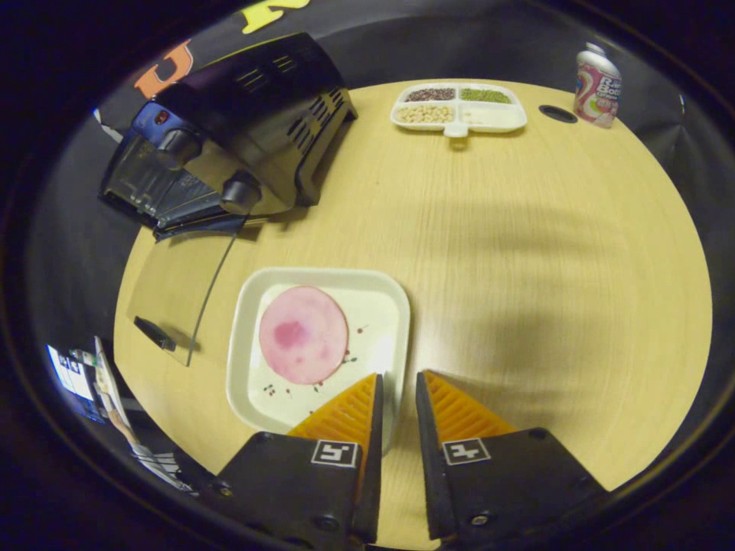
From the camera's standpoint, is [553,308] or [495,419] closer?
[495,419]

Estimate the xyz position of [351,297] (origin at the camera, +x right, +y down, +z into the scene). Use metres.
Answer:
(-0.011, 0.018, 0.176)

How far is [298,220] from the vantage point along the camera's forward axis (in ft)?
0.741

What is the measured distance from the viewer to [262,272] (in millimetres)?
193

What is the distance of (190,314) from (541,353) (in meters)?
0.357

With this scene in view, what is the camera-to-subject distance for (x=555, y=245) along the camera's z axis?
140 mm

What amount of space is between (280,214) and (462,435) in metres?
0.255

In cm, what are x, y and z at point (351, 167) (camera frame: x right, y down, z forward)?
(-1.9, -12.6, 23.1)

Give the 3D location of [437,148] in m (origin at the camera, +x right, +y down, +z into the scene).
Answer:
(0.066, -0.144, 0.205)

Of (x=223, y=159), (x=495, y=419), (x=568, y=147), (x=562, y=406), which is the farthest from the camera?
(x=568, y=147)

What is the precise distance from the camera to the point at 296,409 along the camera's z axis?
157mm

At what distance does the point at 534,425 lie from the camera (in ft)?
0.334

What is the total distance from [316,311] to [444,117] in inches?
10.06

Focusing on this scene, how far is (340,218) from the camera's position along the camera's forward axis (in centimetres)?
20.9

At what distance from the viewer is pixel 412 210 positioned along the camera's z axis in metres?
0.188

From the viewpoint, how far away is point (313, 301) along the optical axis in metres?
0.181

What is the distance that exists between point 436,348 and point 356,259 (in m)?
0.095

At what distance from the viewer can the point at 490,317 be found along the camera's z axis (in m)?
0.141

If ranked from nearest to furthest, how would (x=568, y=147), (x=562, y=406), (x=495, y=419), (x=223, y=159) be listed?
(x=495, y=419), (x=562, y=406), (x=223, y=159), (x=568, y=147)

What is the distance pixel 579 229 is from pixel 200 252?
416 mm

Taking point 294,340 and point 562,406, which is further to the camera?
point 294,340

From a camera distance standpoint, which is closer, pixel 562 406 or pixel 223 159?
pixel 562 406
